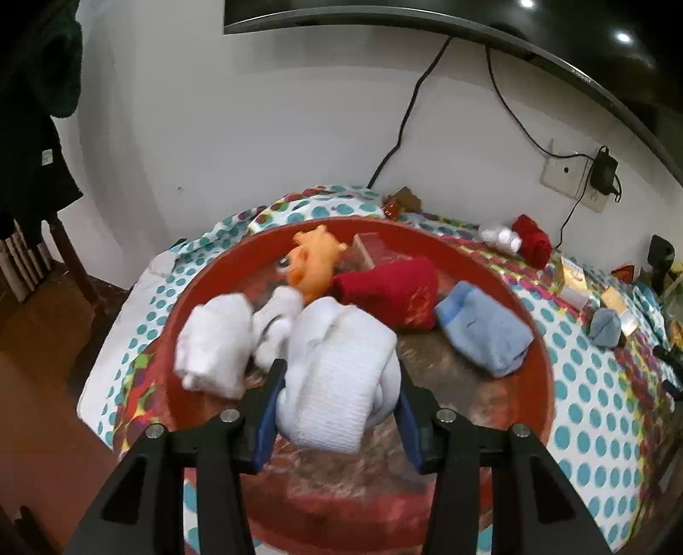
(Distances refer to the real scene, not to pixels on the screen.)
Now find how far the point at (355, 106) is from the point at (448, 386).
Roughly 410 millimeters
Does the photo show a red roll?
Yes
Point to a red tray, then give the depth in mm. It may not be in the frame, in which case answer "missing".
(542, 354), 174 millimeters
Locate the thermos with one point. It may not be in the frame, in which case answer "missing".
missing
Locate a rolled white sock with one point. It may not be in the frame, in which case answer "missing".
(337, 376)
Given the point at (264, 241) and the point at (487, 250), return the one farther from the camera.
The point at (487, 250)
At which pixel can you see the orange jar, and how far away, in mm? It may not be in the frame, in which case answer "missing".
missing
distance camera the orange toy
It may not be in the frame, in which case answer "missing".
Roughly 231 millimeters
